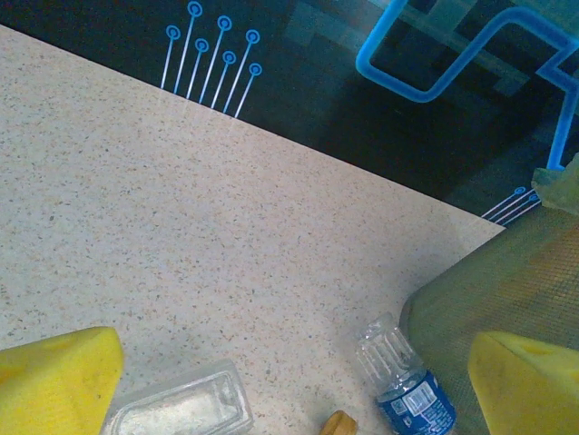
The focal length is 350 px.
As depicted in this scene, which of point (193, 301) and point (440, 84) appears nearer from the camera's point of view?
point (193, 301)

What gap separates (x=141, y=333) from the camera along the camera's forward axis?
0.316 metres

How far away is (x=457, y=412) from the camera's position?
36.2cm

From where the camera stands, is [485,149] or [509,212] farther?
[509,212]

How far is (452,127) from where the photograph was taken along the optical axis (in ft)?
1.726

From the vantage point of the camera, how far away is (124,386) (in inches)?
11.39

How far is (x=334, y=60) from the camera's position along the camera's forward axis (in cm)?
45.6

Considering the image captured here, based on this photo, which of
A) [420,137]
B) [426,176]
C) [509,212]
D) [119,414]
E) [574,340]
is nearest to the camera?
[119,414]

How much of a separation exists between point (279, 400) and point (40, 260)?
0.254 metres

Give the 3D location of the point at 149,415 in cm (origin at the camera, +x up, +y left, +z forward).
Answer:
(-13.5, 9.5, 23.8)

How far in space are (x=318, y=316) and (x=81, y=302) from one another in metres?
0.241

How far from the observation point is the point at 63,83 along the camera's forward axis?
429mm

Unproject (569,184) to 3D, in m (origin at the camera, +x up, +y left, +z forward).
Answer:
(0.027, -0.233, 0.291)

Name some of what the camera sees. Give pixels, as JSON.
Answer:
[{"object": "flattened clear bottle", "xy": [181, 409]}]

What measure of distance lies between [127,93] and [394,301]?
0.448 metres

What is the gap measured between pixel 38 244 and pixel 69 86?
221 millimetres

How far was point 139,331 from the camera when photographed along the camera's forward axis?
12.47 inches

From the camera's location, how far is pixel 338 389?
1.205 ft
